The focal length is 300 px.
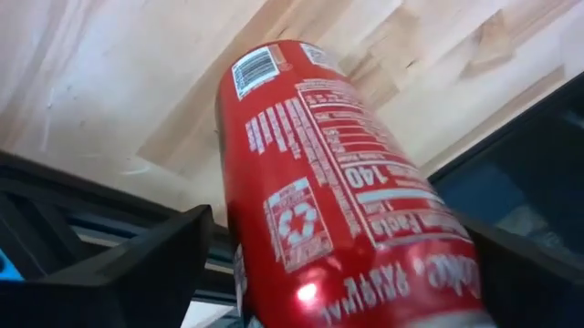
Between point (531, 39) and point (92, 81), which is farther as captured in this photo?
point (531, 39)

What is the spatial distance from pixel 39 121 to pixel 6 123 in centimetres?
1.2

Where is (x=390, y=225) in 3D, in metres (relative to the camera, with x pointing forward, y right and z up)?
(0.068, 0.022, -0.014)

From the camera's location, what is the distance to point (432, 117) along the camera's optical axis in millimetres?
201

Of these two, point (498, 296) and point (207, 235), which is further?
point (207, 235)

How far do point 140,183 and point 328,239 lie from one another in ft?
0.481

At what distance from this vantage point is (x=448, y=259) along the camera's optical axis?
0.218ft

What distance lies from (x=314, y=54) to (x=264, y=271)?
3.53 inches

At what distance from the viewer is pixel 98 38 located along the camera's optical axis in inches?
4.57

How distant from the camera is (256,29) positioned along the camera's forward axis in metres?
0.130

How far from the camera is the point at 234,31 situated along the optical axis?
0.128 meters

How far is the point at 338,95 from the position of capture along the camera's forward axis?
0.103 meters

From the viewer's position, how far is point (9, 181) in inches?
5.30

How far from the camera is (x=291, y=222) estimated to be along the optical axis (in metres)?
0.074

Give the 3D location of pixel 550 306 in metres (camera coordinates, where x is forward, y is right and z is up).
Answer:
(0.062, 0.054, -0.029)

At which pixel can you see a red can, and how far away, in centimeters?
[319,183], 7.7 centimeters

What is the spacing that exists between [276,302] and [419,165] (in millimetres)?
201

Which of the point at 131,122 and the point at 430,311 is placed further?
the point at 131,122
